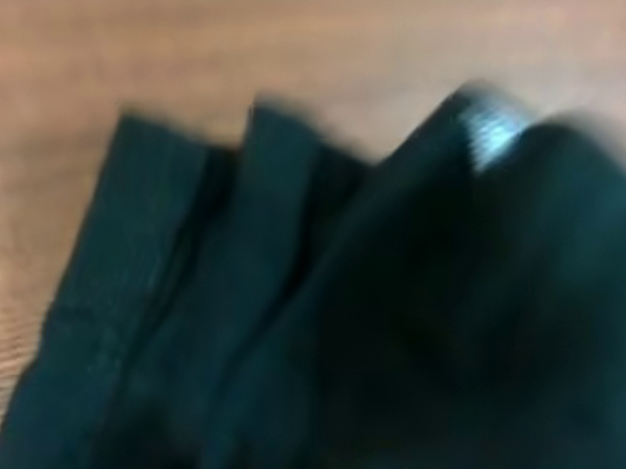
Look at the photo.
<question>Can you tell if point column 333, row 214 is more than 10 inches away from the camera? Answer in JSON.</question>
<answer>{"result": false}</answer>
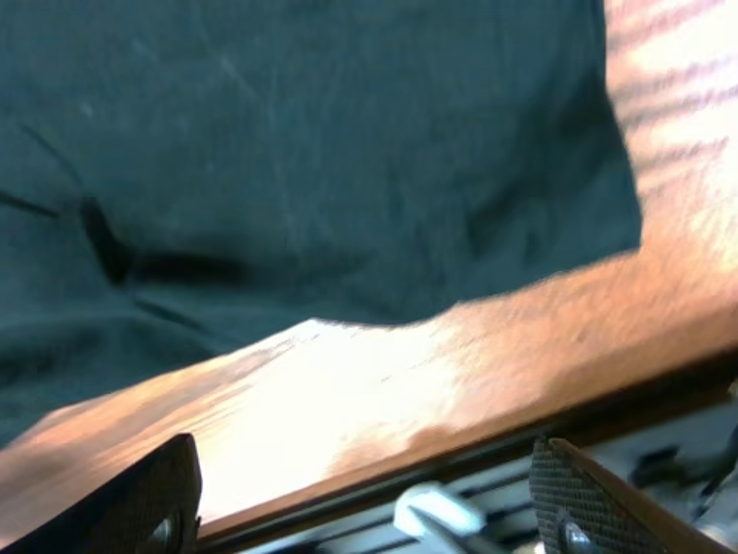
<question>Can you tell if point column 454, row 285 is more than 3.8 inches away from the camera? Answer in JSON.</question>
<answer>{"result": true}</answer>
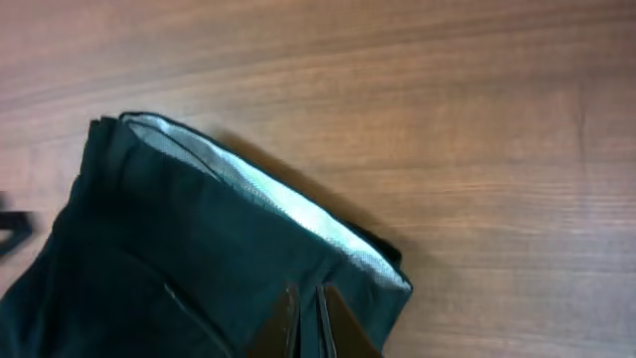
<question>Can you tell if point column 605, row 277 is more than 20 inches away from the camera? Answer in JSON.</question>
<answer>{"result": false}</answer>
